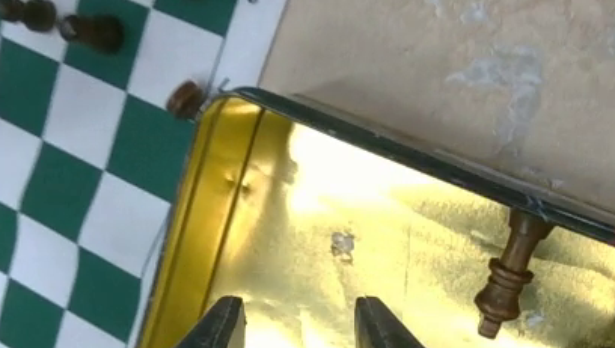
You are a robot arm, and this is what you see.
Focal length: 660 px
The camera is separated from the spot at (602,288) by 226 mm.
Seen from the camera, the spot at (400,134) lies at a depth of 247 mm.
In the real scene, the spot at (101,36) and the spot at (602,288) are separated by 218 mm, point to point.
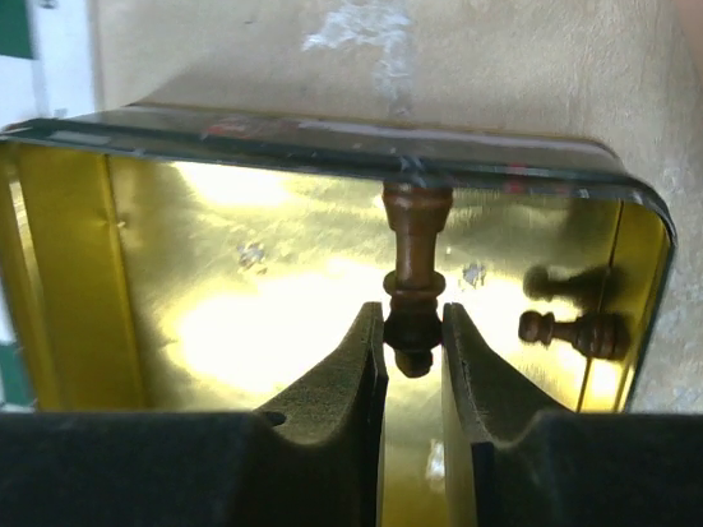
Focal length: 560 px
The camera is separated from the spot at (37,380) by 178 mm.
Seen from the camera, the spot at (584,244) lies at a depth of 168 mm.
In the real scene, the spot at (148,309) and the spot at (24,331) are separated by 51 mm, point to point.
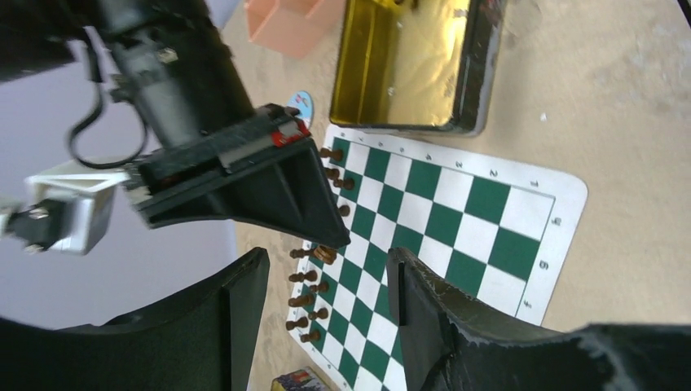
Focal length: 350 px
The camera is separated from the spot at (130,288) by 608 mm.
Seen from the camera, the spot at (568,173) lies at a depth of 274 mm.
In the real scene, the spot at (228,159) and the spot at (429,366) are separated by 139 mm, point to point.
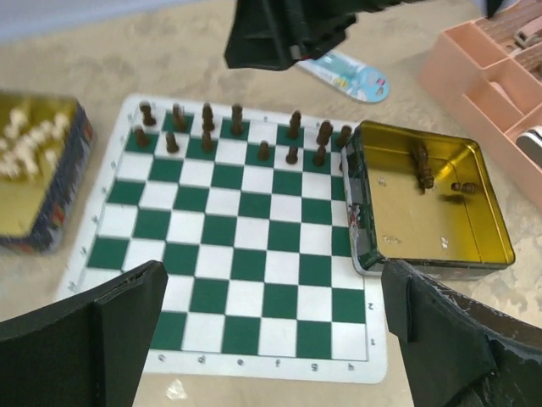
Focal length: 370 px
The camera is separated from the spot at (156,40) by 559 mm.
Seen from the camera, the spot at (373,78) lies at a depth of 560 mm.
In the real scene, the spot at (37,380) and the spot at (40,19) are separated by 636 mm, point to point.
